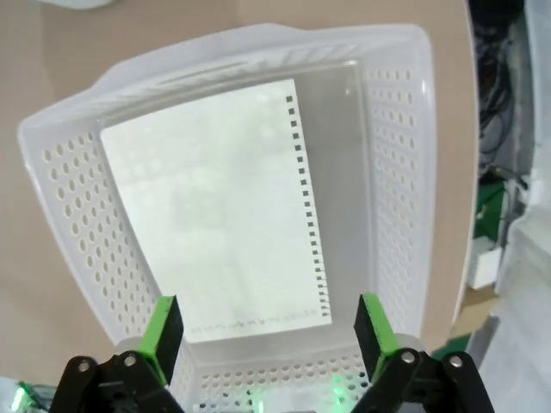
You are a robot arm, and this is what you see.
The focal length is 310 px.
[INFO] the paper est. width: 5.5 inches
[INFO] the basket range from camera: 6.4 inches
